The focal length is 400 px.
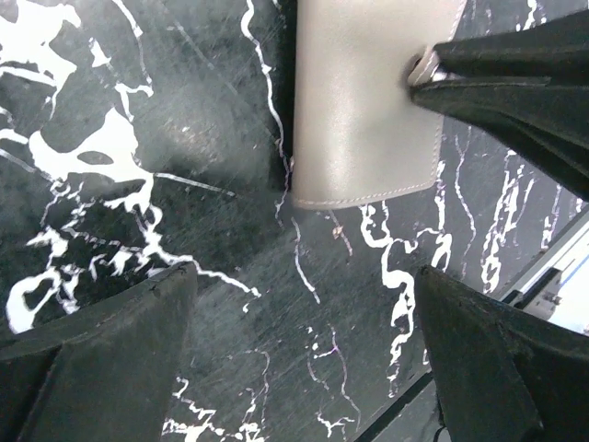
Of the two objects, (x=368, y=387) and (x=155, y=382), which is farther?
(x=368, y=387)

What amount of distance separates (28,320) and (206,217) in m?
0.06

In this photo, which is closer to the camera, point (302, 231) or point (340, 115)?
point (340, 115)

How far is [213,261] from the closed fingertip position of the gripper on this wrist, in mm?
36

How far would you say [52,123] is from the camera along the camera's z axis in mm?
112

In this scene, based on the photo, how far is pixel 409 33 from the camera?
0.14 m

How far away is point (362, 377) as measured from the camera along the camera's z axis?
252 mm

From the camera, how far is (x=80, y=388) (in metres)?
0.08

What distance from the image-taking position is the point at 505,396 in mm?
79

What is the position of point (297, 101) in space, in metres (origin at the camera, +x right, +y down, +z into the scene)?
(0.001, -0.043, 0.146)

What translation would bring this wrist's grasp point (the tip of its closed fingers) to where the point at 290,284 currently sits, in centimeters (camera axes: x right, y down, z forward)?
(-0.5, 1.1, 3.7)

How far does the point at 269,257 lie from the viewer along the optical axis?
6.84 inches

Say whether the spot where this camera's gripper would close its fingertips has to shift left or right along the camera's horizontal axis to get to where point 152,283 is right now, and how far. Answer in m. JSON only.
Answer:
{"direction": "left", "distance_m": 0.046}

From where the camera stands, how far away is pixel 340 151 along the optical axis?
14.9 centimetres

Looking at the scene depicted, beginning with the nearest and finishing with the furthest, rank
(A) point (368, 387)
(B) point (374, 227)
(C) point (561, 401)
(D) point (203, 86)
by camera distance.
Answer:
(C) point (561, 401) < (D) point (203, 86) < (B) point (374, 227) < (A) point (368, 387)

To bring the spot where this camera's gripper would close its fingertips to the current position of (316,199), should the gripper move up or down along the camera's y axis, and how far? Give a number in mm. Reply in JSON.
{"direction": "up", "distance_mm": 27}

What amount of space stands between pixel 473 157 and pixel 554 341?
0.19 meters

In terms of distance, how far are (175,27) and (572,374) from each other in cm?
13.0

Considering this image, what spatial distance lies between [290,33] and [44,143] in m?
0.09

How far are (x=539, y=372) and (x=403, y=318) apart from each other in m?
0.20

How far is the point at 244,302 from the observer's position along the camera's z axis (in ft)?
0.57

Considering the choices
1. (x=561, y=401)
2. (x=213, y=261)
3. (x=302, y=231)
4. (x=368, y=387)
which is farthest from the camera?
(x=368, y=387)

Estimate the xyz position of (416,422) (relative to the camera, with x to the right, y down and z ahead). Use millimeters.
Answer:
(105, 173, 334)

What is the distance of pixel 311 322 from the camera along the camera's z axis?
0.673ft

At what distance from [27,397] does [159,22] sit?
10.3cm

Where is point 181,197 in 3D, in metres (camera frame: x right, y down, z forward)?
(-0.039, -0.008, 0.141)

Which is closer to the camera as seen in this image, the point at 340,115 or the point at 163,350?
the point at 163,350
